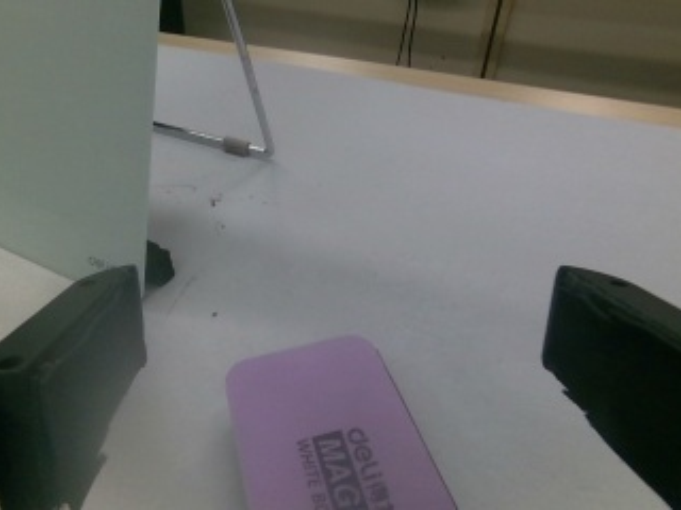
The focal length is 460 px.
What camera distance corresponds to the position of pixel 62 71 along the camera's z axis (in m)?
0.178

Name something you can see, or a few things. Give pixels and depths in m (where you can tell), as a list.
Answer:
- purple rounded-rectangle whiteboard eraser [337,432]: 0.131 m
- thin metal wire stand [252,92]
- upright frosted-glass whiteboard [9,128]

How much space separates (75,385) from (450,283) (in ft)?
0.585

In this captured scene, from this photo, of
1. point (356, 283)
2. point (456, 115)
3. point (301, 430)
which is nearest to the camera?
point (301, 430)

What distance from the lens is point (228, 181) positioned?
279mm

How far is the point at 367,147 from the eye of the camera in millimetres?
316

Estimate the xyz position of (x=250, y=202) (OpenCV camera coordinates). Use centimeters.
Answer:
(-5.2, -3.0, 26.2)

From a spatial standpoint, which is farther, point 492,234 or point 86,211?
point 492,234

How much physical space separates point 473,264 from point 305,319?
88 millimetres

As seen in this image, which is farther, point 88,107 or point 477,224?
point 477,224

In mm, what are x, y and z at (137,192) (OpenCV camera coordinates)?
(-82, -25, 179)

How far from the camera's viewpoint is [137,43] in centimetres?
16.2

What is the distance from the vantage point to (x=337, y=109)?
363 millimetres

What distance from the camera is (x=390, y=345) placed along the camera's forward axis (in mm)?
190

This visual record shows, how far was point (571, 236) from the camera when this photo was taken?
0.250 meters

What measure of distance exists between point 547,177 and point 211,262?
0.209 metres

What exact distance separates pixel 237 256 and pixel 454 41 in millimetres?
1181

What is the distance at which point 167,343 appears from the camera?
184 millimetres
